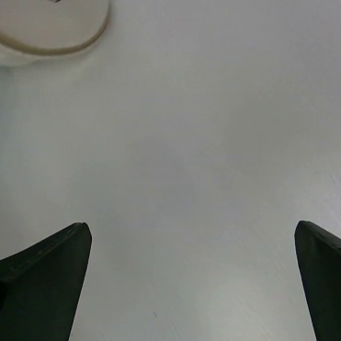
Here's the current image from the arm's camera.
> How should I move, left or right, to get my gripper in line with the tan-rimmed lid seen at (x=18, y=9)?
Left
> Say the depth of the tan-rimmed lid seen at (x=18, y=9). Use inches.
13.9 inches
